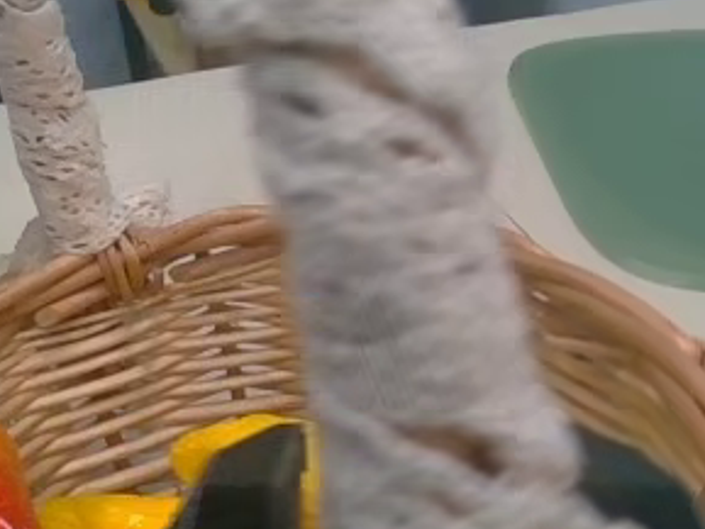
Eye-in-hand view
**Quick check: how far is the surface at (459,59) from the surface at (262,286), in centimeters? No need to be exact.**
22 centimeters.

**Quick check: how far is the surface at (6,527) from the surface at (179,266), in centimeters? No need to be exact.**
10 centimeters.

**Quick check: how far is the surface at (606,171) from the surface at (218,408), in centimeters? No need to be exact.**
31 centimeters.

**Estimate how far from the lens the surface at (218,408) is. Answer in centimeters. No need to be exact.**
28 centimeters.

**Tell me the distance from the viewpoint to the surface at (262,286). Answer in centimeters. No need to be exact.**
28 centimeters.

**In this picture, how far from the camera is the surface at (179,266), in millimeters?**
277 millimeters.

